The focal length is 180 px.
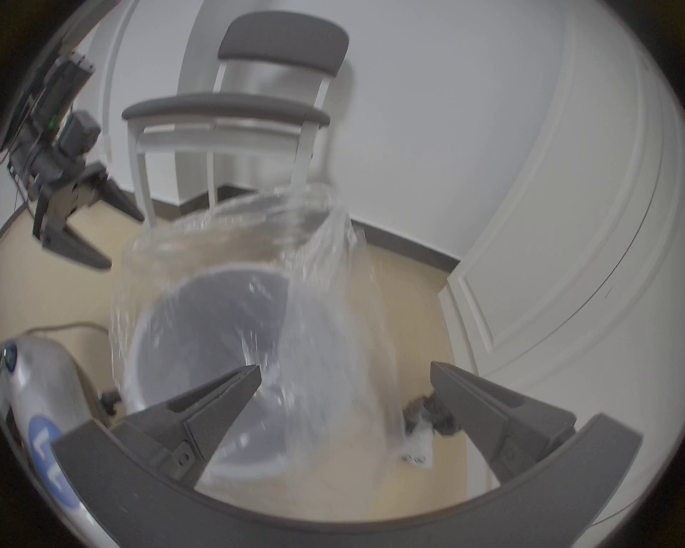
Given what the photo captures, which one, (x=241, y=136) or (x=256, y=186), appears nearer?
(x=241, y=136)

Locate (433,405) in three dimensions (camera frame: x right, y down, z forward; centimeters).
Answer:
(16.3, 23.3, 26.8)

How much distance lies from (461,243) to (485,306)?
1.475ft

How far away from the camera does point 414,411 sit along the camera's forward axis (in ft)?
0.92

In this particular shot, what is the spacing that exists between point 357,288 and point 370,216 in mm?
363

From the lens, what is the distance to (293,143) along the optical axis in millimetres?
257

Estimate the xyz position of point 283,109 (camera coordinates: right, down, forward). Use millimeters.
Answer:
(-85, -235, 201)

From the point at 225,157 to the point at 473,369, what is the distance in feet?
3.97

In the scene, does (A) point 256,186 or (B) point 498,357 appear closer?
(B) point 498,357

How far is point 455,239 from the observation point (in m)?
0.78

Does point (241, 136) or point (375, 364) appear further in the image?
point (375, 364)

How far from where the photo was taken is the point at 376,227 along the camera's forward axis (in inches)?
31.72

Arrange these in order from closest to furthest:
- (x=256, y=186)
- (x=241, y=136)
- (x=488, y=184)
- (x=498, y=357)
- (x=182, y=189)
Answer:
(x=241, y=136) < (x=498, y=357) < (x=182, y=189) < (x=488, y=184) < (x=256, y=186)

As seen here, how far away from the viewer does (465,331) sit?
1.606ft

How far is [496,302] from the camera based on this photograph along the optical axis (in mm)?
403

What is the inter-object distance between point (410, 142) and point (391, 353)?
2.330 ft

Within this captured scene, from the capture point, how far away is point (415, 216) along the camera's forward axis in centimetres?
74.5

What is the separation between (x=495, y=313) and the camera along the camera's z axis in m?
0.39

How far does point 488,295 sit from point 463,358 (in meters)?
0.20

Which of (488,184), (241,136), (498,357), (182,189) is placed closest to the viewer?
(241,136)

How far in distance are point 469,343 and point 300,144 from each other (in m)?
0.63

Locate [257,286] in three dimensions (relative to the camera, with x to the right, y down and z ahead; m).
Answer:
(-0.115, 0.015, 0.236)

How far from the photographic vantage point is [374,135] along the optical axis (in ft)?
1.87
